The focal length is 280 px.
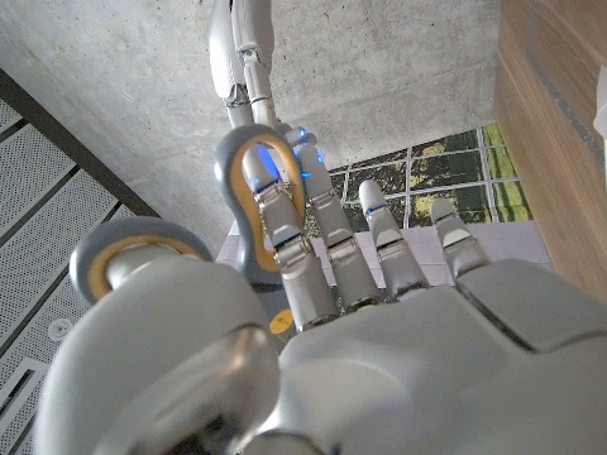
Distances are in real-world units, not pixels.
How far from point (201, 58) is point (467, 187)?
0.847 meters

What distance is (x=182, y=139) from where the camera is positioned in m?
1.150

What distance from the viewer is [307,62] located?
83.2 centimetres

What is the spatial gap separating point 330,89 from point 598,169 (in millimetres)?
694

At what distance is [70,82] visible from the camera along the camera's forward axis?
1.085m

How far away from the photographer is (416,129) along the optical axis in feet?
2.919

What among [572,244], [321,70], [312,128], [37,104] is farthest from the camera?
[37,104]

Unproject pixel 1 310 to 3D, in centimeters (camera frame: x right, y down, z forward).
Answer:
(-98.9, 25.5, 103.1)

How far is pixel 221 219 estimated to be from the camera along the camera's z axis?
57.51 inches

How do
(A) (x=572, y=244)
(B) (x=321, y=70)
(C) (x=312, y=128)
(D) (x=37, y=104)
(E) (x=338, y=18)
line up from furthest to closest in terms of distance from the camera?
(D) (x=37, y=104), (C) (x=312, y=128), (B) (x=321, y=70), (E) (x=338, y=18), (A) (x=572, y=244)

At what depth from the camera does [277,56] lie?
840 mm

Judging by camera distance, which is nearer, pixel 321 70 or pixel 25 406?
pixel 321 70

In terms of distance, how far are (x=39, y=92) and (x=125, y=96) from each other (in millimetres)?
350

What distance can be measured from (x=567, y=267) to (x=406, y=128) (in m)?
0.594

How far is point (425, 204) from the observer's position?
2.359 feet

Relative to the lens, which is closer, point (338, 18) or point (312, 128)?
point (338, 18)

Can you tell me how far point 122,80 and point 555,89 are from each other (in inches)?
47.38

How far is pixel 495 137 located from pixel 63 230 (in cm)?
156.5

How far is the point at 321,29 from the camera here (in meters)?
0.764

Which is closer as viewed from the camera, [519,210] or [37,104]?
[519,210]

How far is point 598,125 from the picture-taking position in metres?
0.220

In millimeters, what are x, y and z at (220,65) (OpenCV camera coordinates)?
(-83, -153, 302)

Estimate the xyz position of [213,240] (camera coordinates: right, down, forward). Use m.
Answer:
(-0.492, 0.071, 1.624)
